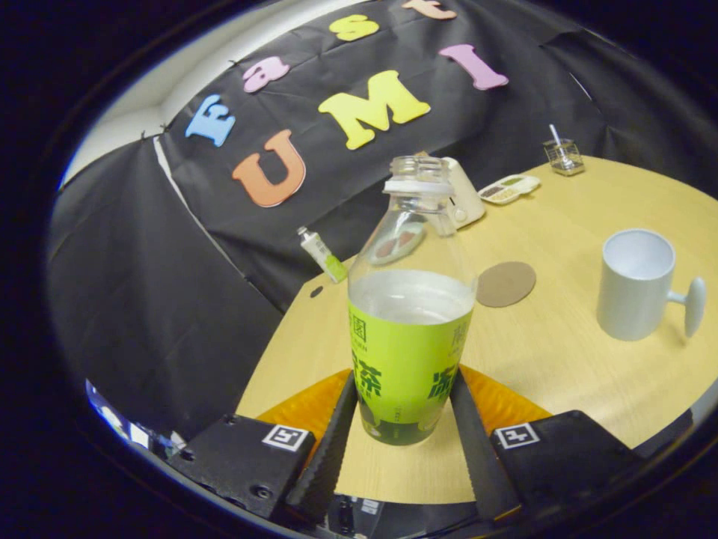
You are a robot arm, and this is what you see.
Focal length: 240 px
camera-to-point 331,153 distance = 776 mm
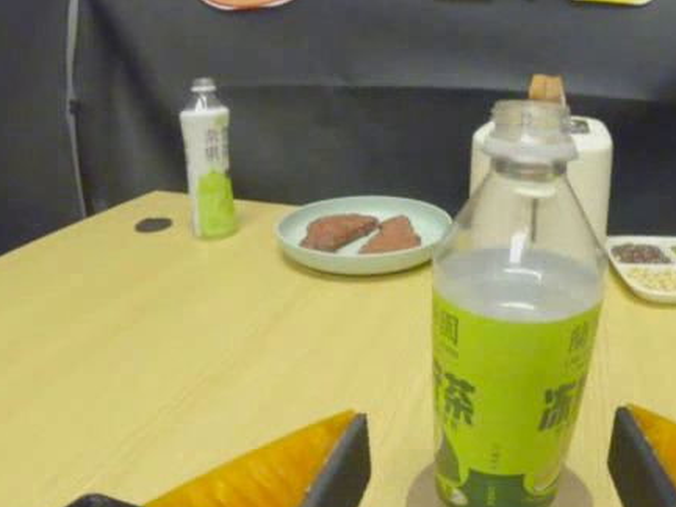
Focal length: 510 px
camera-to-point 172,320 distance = 427 mm
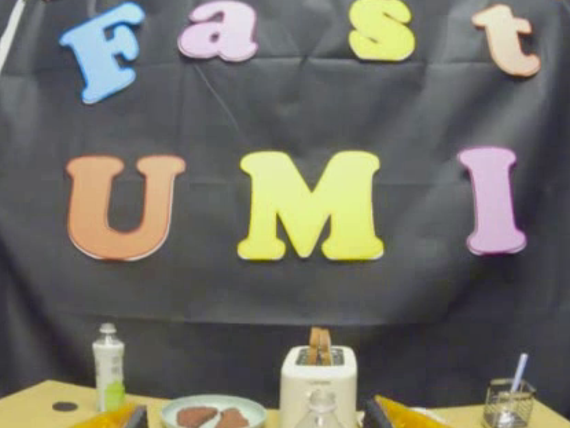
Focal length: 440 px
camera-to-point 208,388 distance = 938 mm
